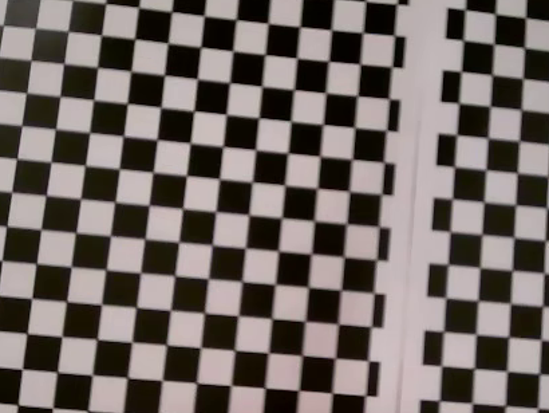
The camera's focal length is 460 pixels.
depth from camera for the spot at pixel (x=87, y=382)
In centimeters, please. No need to be exact.
9 cm or so.

Camera distance of the checkered bench located at (x=141, y=153) in centimeters? No need to be exact.
Somewhere near 9 cm.

Checking: how far is the spot at pixel (x=414, y=278) from my camera right now in centimeters? No need to be exact.
Estimated at 9 cm.

Quick check: how far is the checkered bench located at (x=141, y=153) from the spot at pixel (x=253, y=172) in centimeters? No need to be exact.
About 2 cm, straight-line.

The spot at pixel (x=426, y=117) closer than 5 cm to the lens?
No.

Find the depth of the spot at pixel (x=253, y=172). In centimeters, please. No need to be exact.
Around 9 cm.

